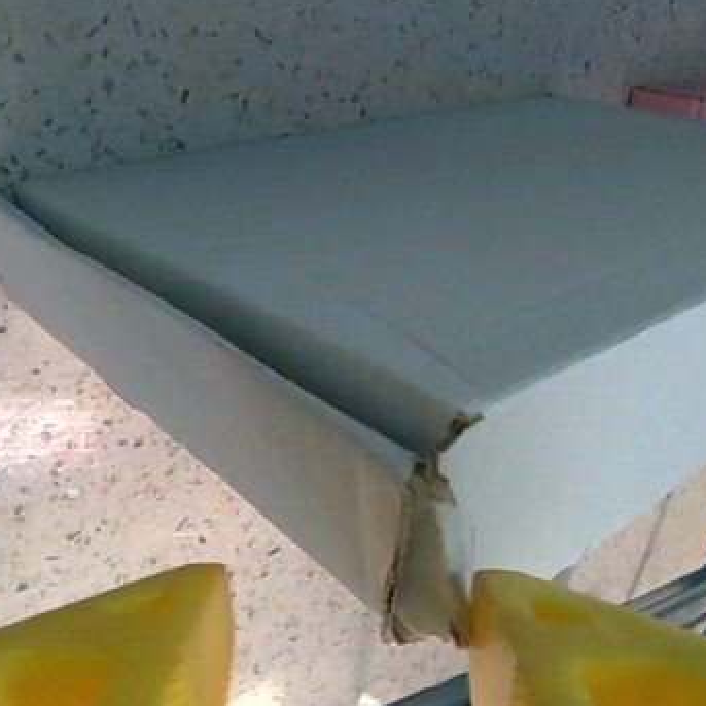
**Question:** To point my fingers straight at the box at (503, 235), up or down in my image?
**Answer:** up

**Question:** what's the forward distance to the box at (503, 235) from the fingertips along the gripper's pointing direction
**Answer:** 6.7 cm

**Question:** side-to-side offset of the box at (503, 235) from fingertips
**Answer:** right 2.7 cm

